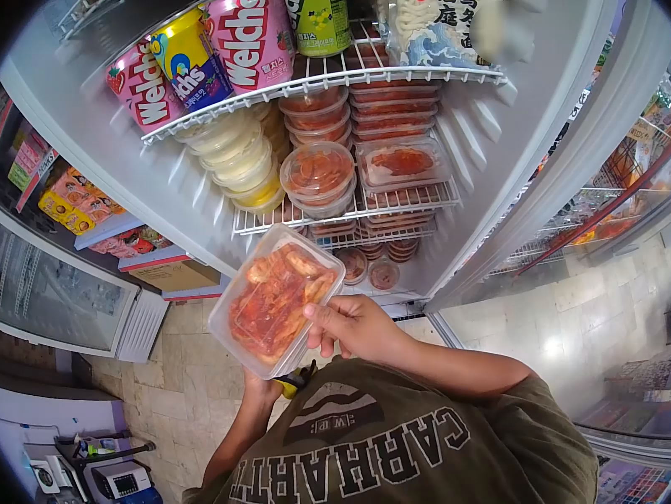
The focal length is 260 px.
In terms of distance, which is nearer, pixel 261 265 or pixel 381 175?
pixel 261 265

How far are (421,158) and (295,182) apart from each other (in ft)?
0.813

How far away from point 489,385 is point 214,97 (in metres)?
0.457

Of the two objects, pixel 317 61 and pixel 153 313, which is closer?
pixel 317 61

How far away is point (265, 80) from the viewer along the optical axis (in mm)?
199

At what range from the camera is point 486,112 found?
270 millimetres

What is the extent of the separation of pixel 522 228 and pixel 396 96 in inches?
12.34

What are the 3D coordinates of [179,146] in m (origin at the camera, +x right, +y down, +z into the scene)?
(-0.239, -0.159, 0.316)

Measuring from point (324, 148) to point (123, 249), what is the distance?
112.7cm

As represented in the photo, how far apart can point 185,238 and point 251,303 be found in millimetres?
182

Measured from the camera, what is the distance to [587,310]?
108.1cm

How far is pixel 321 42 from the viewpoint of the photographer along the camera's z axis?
215 millimetres

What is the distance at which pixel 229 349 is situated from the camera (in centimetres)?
28.5

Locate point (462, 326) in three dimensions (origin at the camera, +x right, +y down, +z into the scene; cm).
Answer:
(69.3, 41.2, 125.8)

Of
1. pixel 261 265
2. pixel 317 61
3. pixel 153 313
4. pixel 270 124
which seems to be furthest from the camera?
pixel 153 313

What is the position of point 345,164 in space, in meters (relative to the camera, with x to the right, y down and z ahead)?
(0.014, -0.135, 0.386)

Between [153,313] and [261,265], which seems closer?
[261,265]

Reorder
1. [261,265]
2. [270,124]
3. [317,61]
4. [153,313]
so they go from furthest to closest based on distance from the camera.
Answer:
1. [153,313]
2. [270,124]
3. [317,61]
4. [261,265]

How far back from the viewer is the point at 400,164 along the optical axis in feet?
1.513

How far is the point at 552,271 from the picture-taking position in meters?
1.235

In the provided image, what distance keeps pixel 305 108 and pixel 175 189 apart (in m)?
0.232

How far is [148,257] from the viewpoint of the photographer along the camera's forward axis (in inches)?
39.70

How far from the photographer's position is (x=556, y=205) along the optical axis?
20.1 cm
